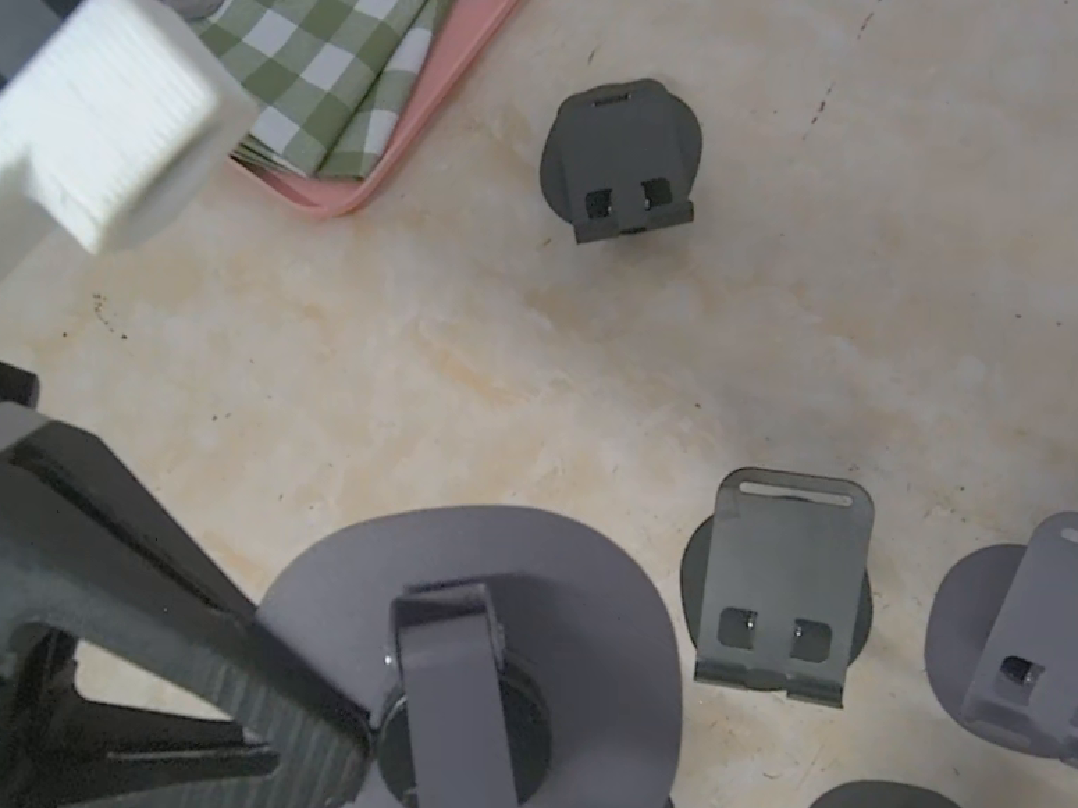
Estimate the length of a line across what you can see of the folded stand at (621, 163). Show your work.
Real size ~ 7.9 cm
Opposite edges: (606, 86), (636, 233)
Apparent size = sqrt((636 - 606)**2 + (233 - 86)**2) = 150 px
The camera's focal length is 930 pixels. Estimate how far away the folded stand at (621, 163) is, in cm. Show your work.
Depth = focal length * real size / apparent size = 930 * 7.9 / 150 = 49.0 cm
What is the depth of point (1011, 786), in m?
0.387
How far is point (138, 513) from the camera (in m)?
0.168
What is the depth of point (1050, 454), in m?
0.415
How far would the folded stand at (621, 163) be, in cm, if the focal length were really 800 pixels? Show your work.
Depth = focal length * real size / apparent size = 800 * 7.9 / 150 = 42.1 cm
